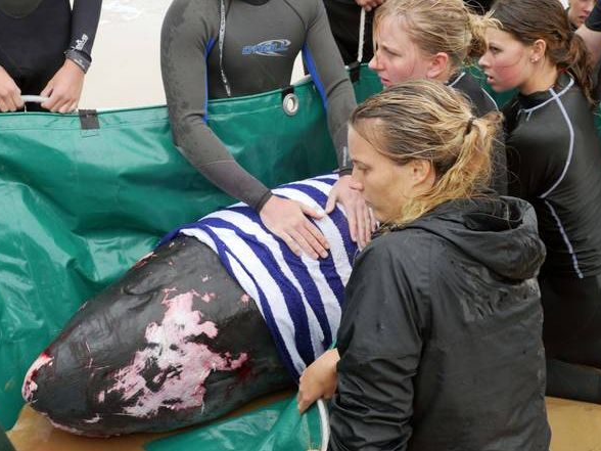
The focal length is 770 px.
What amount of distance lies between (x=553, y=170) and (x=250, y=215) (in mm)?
1020

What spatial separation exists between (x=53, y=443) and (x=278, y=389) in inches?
30.5

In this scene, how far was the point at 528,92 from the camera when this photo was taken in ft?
8.51

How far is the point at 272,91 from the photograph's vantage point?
307 centimetres

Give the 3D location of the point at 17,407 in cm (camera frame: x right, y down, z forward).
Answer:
(-97, 62, 264)

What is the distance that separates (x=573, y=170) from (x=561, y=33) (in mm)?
450

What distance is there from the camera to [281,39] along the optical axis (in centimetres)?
294

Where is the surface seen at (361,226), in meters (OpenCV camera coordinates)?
(0.21, 0.00, 2.62)

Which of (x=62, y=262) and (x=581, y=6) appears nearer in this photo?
(x=62, y=262)

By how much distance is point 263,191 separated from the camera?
269 cm

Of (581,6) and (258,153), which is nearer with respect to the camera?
(258,153)

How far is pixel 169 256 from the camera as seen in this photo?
261cm

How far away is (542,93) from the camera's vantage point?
2554 millimetres

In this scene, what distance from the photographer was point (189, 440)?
258cm

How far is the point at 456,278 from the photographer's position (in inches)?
61.8

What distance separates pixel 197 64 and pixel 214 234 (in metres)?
0.60

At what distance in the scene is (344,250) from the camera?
8.59ft

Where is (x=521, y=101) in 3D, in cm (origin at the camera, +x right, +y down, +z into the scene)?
(75, -42, 265)

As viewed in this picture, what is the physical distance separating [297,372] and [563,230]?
101 cm

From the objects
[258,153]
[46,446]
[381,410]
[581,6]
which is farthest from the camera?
[581,6]

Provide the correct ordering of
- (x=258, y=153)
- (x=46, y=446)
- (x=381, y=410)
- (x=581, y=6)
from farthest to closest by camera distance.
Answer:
1. (x=581, y=6)
2. (x=258, y=153)
3. (x=46, y=446)
4. (x=381, y=410)

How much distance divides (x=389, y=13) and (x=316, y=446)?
1384mm

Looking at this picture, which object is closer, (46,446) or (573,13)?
(46,446)
